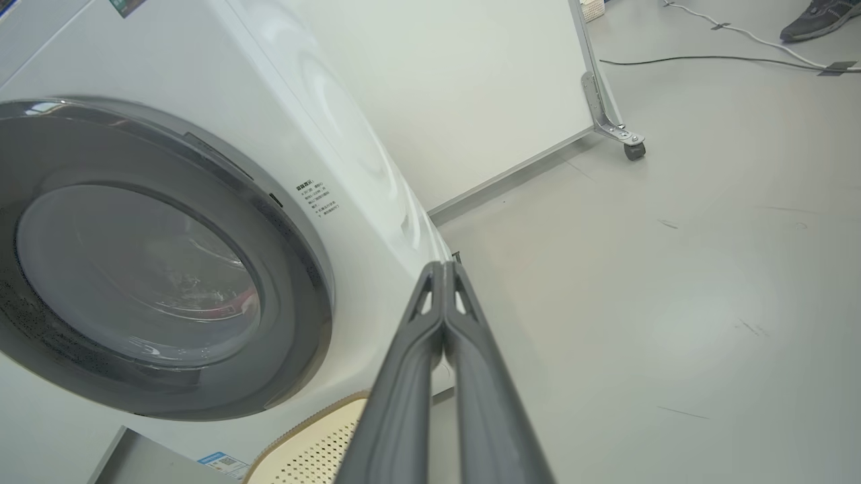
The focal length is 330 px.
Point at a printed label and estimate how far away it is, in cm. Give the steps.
Pixel: (312, 189)
Edges: (306, 181), (330, 212)
Span in the image = sqrt((330 - 306)^2 + (212 - 181)^2) = 39 px
Physical span: about 4.2 cm
Depth = focal length * physical span / span in the image = 330 * 4.2 / 39 = 35.5 cm
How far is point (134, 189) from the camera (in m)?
0.33
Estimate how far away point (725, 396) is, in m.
0.40
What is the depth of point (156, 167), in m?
0.31
